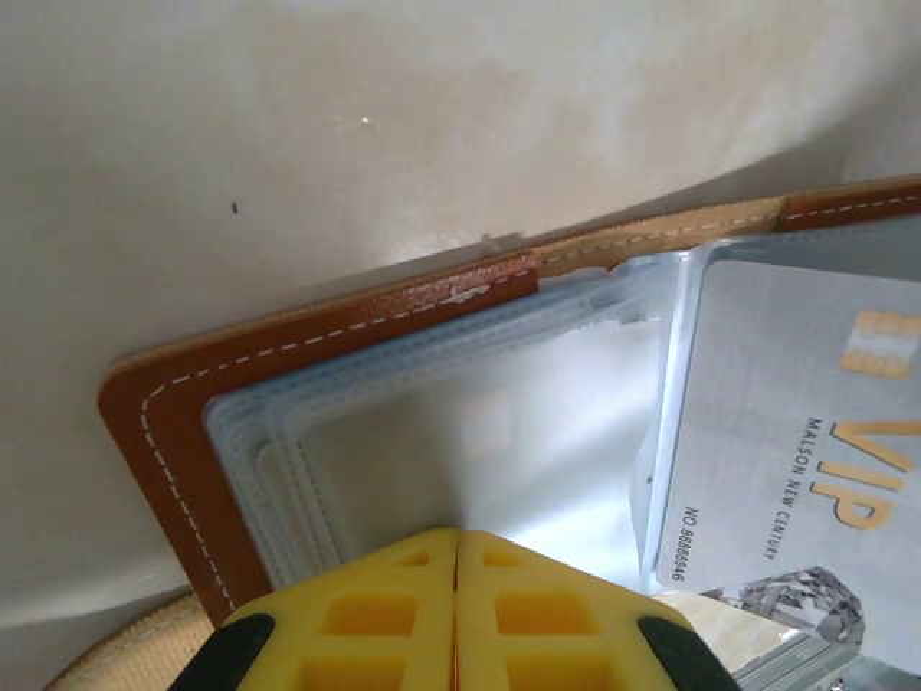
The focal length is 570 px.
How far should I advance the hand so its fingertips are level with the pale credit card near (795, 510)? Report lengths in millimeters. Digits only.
7
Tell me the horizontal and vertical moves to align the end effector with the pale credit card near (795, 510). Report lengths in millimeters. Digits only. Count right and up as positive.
[+59, +4]
